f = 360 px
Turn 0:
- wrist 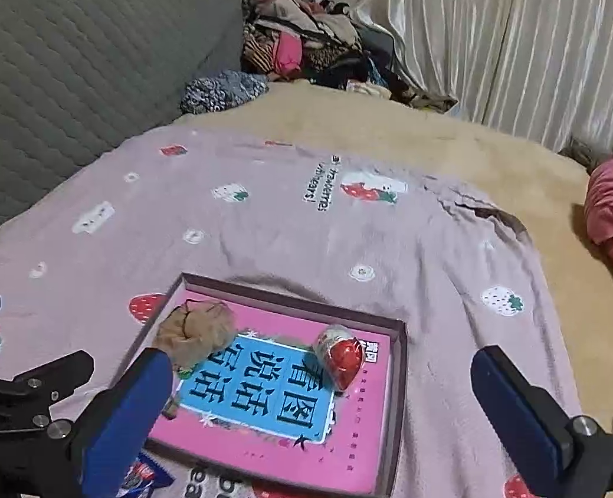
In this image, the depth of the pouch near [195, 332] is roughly three hundred eighty-nine millimetres.
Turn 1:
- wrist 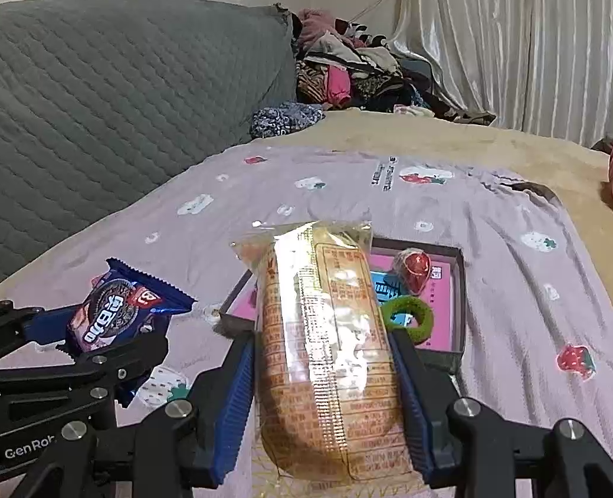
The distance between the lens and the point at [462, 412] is sixty-nine millimetres.
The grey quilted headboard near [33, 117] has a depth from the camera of five hundred eighty-one millimetres.
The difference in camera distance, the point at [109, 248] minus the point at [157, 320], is four hundred forty millimetres.
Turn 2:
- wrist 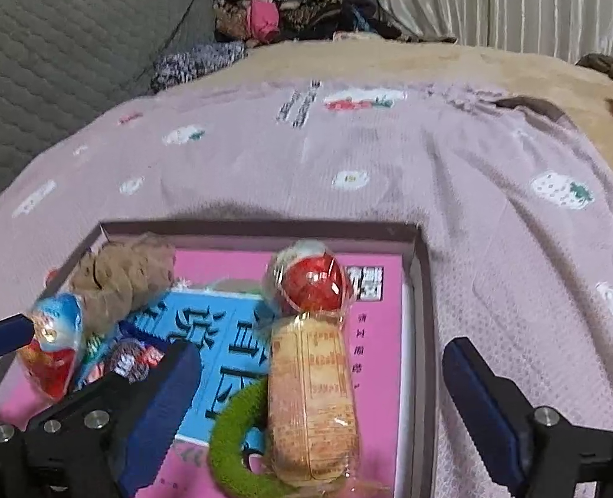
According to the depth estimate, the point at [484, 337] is two hundred two millimetres from the camera.
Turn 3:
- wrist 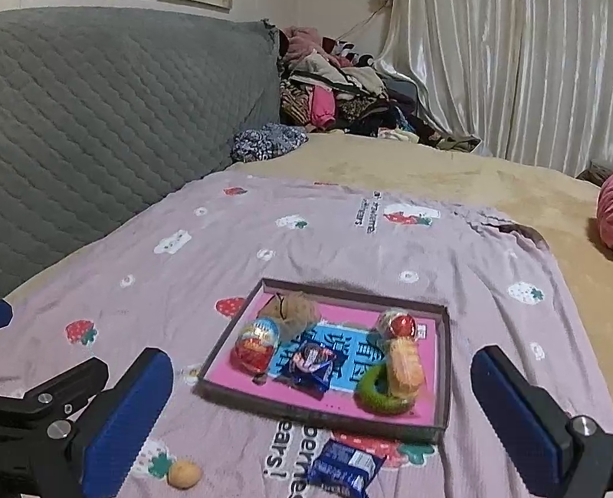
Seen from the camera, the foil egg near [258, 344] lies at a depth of four hundred forty-nine millimetres.
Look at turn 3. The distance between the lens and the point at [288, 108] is one thousand seven hundred forty-six millimetres.
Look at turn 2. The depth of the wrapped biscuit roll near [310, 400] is one hundred forty-eight millimetres.
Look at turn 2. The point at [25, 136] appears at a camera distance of six hundred twelve millimetres.
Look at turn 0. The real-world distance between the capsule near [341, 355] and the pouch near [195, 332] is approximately one hundred sixty-four millimetres.
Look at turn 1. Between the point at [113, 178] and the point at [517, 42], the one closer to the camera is the point at [113, 178].
